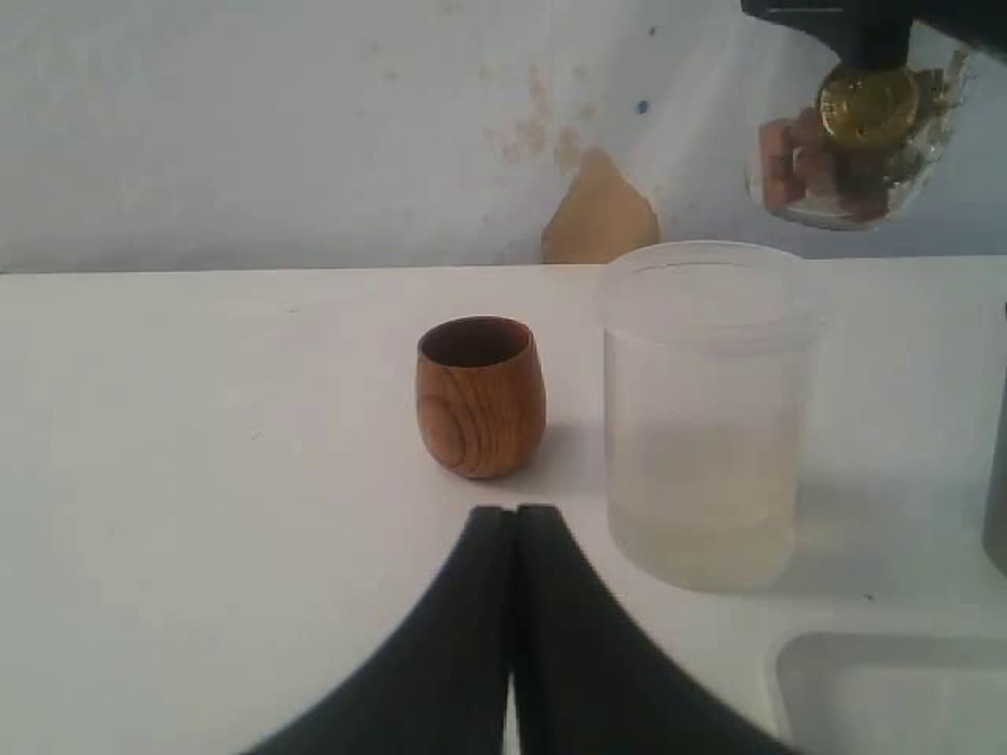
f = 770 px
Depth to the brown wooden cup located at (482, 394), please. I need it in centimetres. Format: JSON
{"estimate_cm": 40.4}
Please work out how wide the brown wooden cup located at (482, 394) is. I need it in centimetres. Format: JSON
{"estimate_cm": 7.1}
